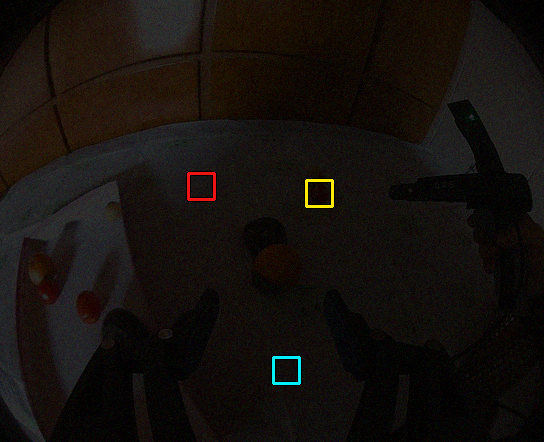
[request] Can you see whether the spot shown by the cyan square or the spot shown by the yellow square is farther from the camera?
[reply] The spot shown by the yellow square
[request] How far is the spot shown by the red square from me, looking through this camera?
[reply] 25.7 cm
